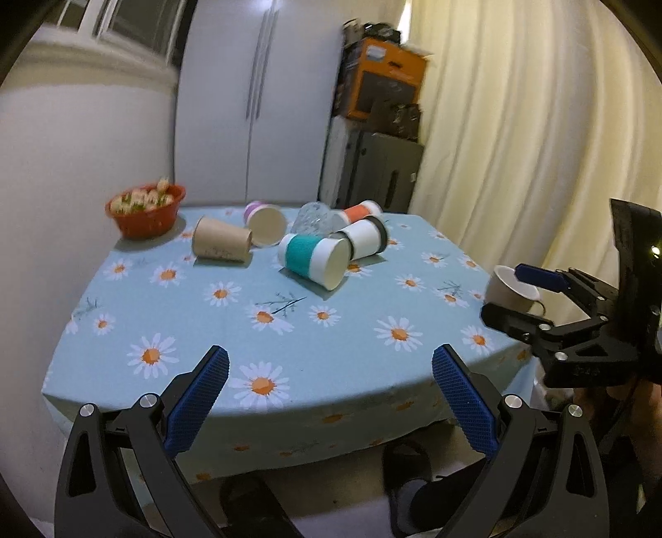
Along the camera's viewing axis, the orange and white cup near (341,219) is 48.6 cm out.
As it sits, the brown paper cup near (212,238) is 5.9 cm tall.
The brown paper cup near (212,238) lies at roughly 35.9 cm from the camera.
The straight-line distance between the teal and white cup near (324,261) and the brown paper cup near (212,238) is 17.9 cm.
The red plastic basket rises 5.9 cm from the work surface.
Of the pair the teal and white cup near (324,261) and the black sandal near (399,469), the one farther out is the black sandal.
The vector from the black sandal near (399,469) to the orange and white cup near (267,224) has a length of 60.6 cm.
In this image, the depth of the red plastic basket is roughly 38.1 cm.
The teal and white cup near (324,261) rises 7.0 cm from the work surface.
